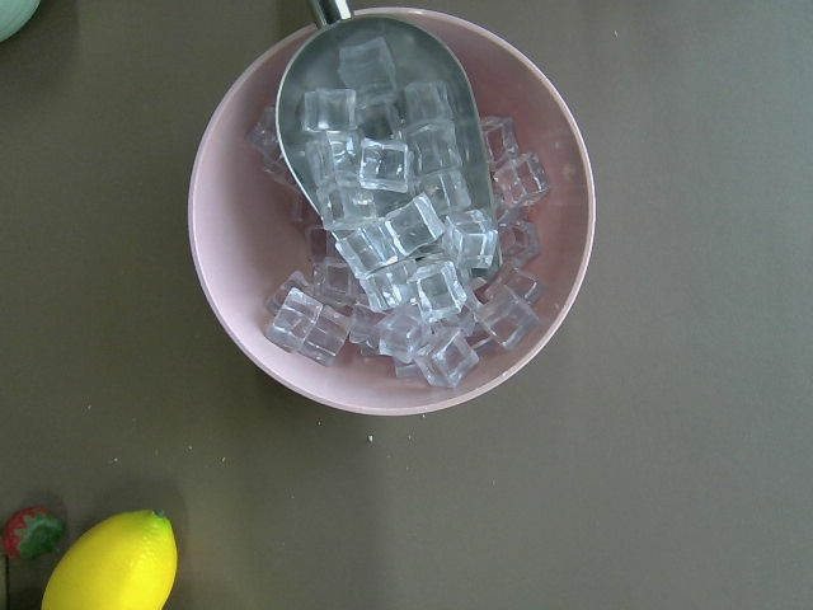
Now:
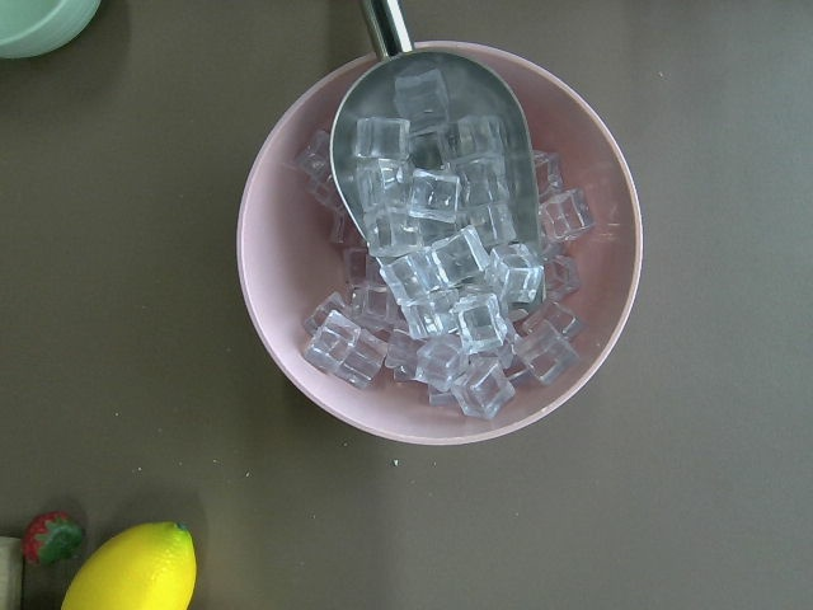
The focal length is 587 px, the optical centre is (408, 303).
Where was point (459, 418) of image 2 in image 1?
[425, 389]
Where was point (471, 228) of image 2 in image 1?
[423, 195]
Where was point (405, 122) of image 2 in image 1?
[351, 92]
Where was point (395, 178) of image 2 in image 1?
[346, 151]
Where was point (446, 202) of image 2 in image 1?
[397, 172]
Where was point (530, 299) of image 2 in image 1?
[487, 264]
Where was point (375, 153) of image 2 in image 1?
[322, 125]
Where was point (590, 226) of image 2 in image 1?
[546, 190]
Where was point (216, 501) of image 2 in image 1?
[194, 487]
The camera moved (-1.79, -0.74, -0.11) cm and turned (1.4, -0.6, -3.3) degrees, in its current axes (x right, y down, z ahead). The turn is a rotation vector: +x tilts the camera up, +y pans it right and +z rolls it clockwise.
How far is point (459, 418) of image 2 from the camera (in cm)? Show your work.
Match in image 1: (425, 389)
Lens distortion: small
With the camera's turn undone = (425, 389) rotated by (-1.4, 0.6, 3.3) degrees = (426, 405)
Disparity in x = 426 - 459 = -33 px
Pixels from centre = 426 - 408 = 18 px
Depth = (focal length * move right - pixels from centre * move ahead) / disparity = (587 * (-1.79) - 18 * (-0.11)) / (-33) = (-1050.73 - (-1.98)) / (-33) = -1048.75 / (-33) = 31.8 cm
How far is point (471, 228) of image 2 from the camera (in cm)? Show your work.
Match in image 1: (423, 195)
Lens distortion: small
With the camera's turn undone = (423, 195) rotated by (-1.4, 0.6, 3.3) degrees = (435, 211)
Disparity in x = 435 - 471 = -36 px
Pixels from centre = 435 - 408 = 27 px
Depth = (focal length * move right - pixels from centre * move ahead) / disparity = (587 * (-1.79) - 27 * (-0.11)) / (-36) = (-1050.73 - (-2.97)) / (-36) = -1047.76 / (-36) = 29.1 cm
